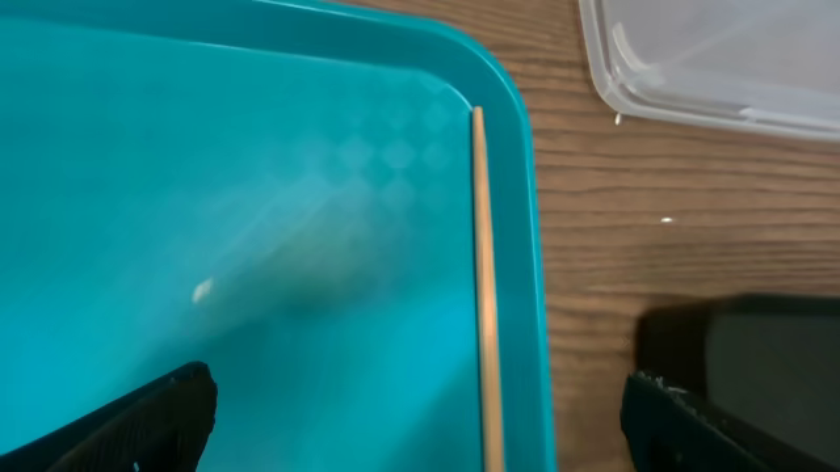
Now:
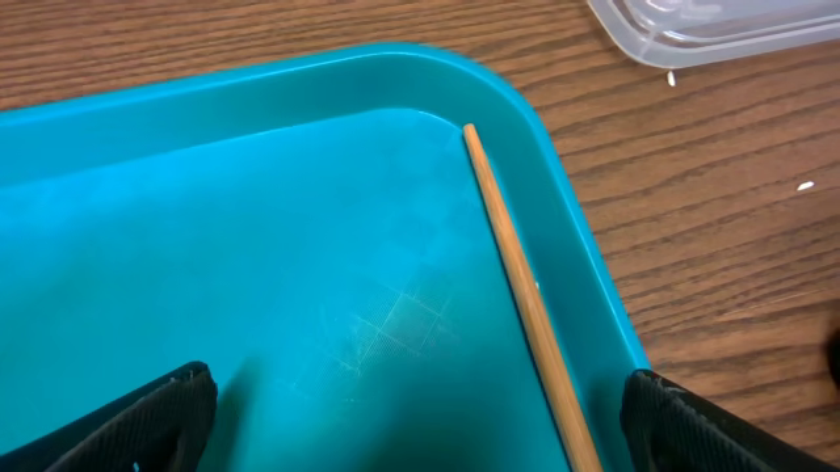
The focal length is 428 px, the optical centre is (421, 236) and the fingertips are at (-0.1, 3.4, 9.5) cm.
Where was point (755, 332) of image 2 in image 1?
[604, 301]
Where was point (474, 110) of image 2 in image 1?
[484, 97]
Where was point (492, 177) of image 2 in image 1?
[484, 153]
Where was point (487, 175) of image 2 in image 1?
[481, 150]
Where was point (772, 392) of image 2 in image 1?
[600, 338]
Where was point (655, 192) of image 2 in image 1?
[581, 195]
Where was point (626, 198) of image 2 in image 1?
[561, 194]
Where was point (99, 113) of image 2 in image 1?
out of view
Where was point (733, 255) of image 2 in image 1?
[610, 250]
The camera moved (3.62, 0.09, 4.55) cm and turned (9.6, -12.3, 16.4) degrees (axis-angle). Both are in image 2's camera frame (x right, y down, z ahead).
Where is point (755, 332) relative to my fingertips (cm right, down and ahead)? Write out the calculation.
Match in image 1: (604, 301)
Lens distortion: small, but the parallax is too slight for a reliable depth
Depth by eye ≈ 13.0 cm
Right of the camera ≈ 10.3 cm
Down from the camera ≈ 2.9 cm
Offset = (right, down, depth) - fingertips = (10.3, 2.9, 13.0) - (-0.1, 3.4, 9.5) = (10.4, -0.5, 3.5) cm
Would the fingertips close on that exact spot? no
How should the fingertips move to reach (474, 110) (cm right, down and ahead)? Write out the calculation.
Match in image 1: (484, 97)
Lens distortion: small
With the camera's turn undone = (484, 97) rotated by (-9.6, 12.3, -16.4) degrees = (543, 143)
Disparity in x = 543 - 474 = 69 px
Pixels from centre = 543 - 421 = 122 px
Depth = (focal length · move right - pixels from centre · move ahead) / disparity = (428 · 3.62 - 122 · 4.55) / 69 = (1549.36 - 555.1) / 69 = 994.26 / 69 = 14.4 cm
Right of the camera = (x - centre x) · depth / focal length = (474 - 421) · 14.4 / 428 = 1.8 cm
Down from the camera = (y - centre y) · depth / focal length = (110 - 236) · 14.4 / 428 = -4.2 cm
Offset = (right, down, depth) - fingertips = (1.8, -4.2, 14.4) - (-0.1, 3.4, 9.5) = (1.9, -7.6, 4.9) cm
Would the fingertips close on that exact spot? no
